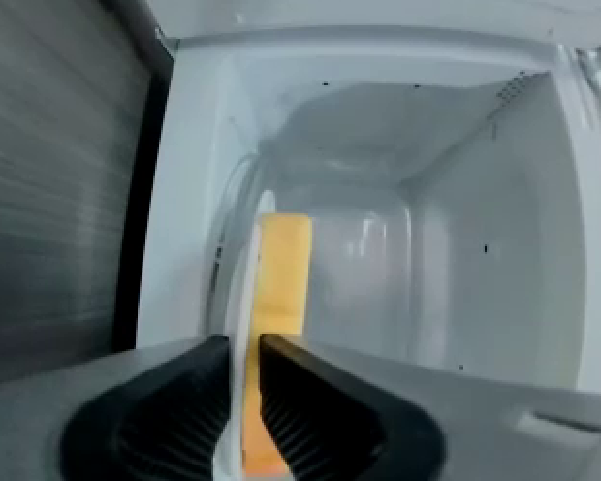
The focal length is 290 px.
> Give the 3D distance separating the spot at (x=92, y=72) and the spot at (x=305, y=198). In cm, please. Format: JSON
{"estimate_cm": 30.9}
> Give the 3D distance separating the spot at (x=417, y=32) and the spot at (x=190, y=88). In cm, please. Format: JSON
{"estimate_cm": 11.5}
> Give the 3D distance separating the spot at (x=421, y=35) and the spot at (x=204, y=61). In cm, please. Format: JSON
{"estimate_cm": 10.9}
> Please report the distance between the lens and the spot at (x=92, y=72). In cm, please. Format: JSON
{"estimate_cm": 9.1}
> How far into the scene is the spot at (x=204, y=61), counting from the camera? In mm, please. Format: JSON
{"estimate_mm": 123}
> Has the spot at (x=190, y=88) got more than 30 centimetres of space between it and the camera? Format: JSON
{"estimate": false}
